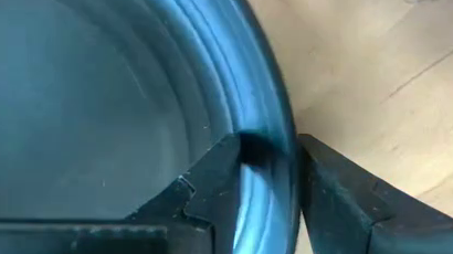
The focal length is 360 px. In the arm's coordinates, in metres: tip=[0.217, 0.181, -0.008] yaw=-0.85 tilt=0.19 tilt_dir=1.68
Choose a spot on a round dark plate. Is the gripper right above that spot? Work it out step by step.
Round dark plate: pixel (78, 62)
Going straight down, the gripper lands at: (273, 150)
Gap right in the image ≈ -0.059 m
Gap up in the image ≈ 0.027 m
Image right, in the arm's axes = (cos(yaw), sin(yaw)) = (cos(-0.85), sin(-0.85)) = (0.660, -0.751)
Image up, in the arm's axes = (-sin(yaw), cos(yaw)) = (0.751, 0.660)
Move = gap right · image right + gap up · image up = -0.059 · (0.660, -0.751) + 0.027 · (0.751, 0.660) = (-0.019, 0.062) m
New position = tip + move = (0.217, 0.181) + (-0.019, 0.062) = (0.198, 0.243) m
Length of the move = √((-0.019)² + 0.062²) = 0.065 m
Lined up (within 0.02 m)? 0.065 ≥ 0.02, so no
